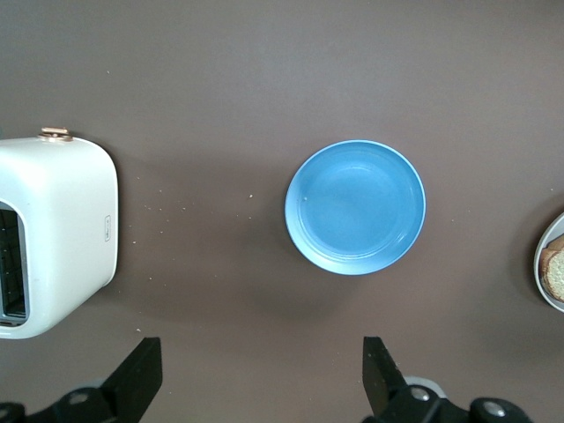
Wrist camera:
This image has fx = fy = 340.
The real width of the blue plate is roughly 199 millimetres.
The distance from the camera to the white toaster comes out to 368 millimetres.
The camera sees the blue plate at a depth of 504 millimetres.
